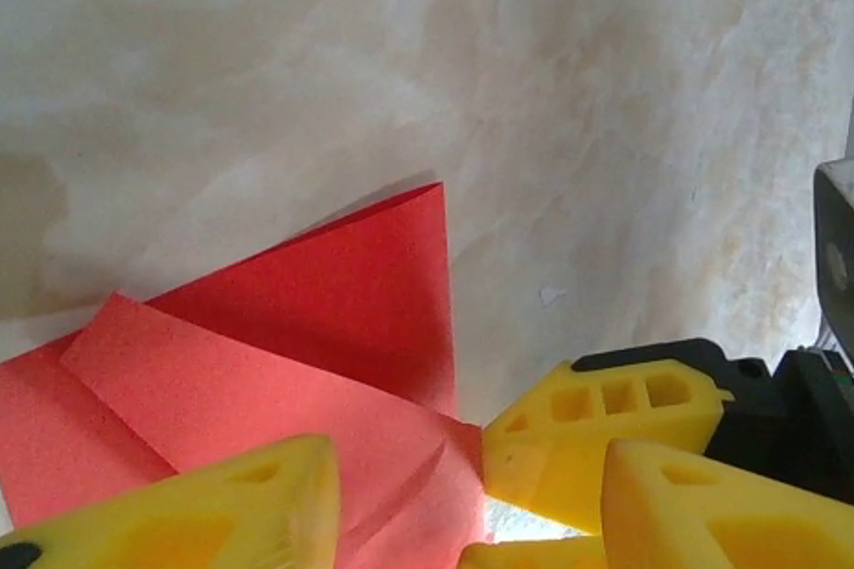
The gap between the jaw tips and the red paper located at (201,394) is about 5.3 cm.
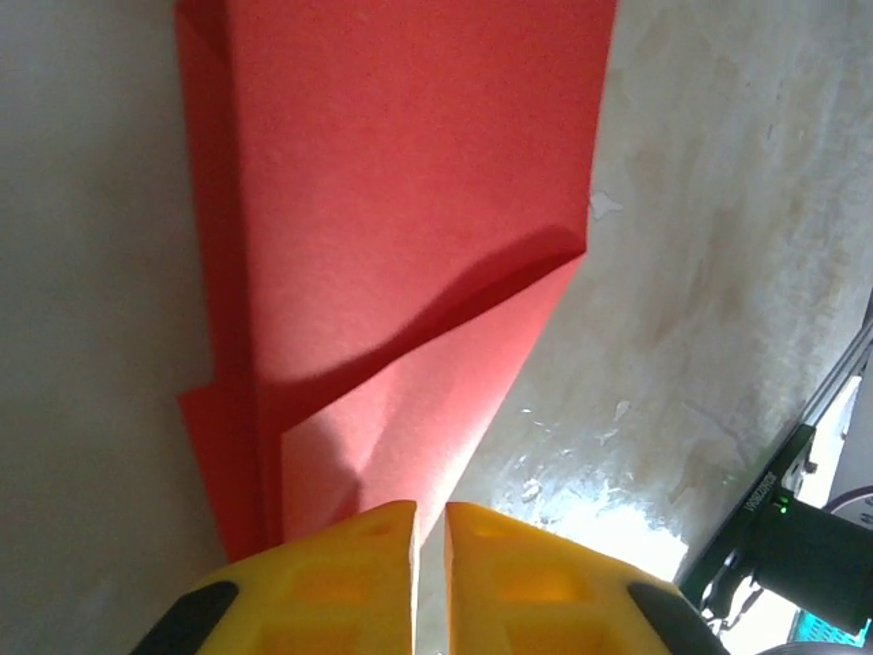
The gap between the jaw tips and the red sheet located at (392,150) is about 6.3 cm.
